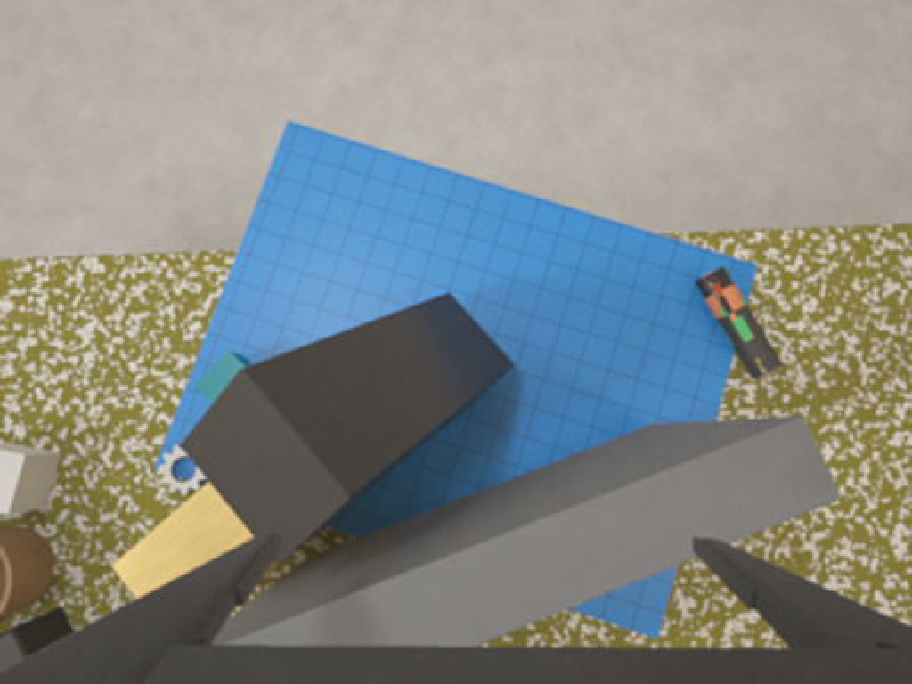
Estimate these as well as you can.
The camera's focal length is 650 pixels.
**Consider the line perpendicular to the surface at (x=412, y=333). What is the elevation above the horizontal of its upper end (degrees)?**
31°.

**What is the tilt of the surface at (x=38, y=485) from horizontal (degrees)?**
90°.

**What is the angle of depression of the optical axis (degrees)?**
82°.

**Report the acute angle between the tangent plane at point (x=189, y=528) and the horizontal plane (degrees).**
0°.

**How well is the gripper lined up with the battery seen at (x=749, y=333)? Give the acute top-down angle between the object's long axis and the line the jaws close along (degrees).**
62°.

